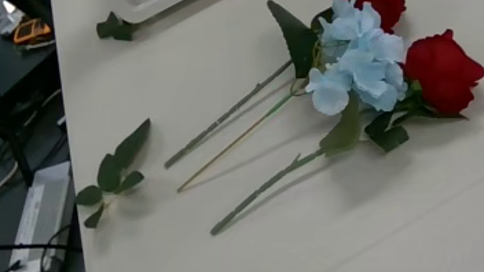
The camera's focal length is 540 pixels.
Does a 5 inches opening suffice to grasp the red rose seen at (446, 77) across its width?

yes

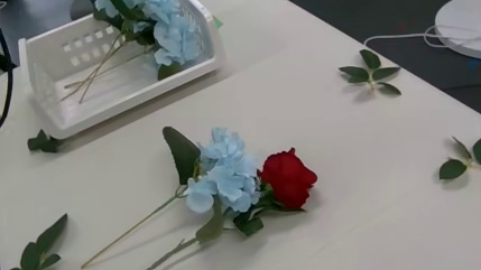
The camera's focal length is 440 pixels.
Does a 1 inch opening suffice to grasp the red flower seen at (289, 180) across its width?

no

